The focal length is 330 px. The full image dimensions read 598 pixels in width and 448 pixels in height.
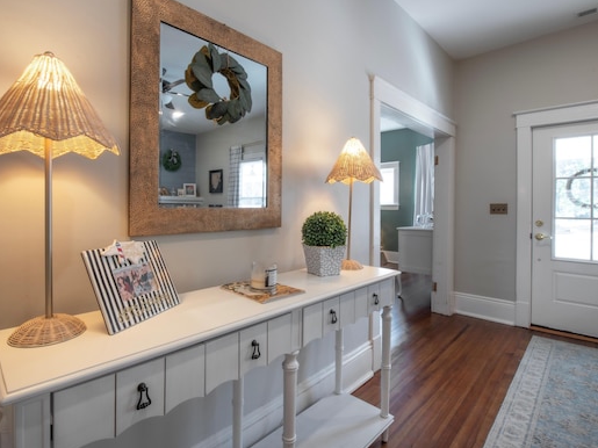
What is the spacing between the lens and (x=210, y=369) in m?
0.95

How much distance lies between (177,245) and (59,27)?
795mm

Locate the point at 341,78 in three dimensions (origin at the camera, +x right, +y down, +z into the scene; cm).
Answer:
(28, -94, 210)

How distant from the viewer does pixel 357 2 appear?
7.25ft

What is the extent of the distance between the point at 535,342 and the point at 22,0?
3843mm

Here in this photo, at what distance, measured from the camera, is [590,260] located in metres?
2.90

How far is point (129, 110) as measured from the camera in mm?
1170

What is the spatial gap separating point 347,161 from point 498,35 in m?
2.57

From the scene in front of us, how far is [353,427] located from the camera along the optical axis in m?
1.63

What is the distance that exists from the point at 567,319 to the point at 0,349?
13.0 feet

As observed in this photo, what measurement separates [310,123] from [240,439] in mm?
1595

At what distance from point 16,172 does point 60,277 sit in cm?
34

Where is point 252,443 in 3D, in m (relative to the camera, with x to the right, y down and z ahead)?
(-0.22, 1.03, 1.56)

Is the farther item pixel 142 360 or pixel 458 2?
pixel 458 2

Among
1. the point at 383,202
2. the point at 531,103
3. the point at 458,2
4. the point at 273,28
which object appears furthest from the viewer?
the point at 383,202

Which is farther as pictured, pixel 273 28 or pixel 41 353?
pixel 273 28

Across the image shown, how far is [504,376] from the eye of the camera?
7.48ft

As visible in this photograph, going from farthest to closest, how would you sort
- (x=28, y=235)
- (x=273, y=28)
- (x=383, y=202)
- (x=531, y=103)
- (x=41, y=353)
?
(x=383, y=202) > (x=531, y=103) > (x=273, y=28) > (x=28, y=235) > (x=41, y=353)

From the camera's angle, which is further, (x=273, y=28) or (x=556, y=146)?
(x=556, y=146)

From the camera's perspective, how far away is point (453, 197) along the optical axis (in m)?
3.63

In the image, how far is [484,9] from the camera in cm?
269

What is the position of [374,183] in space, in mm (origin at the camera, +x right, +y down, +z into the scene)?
(545, -289, 2345)

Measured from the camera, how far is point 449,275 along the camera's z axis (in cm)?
359
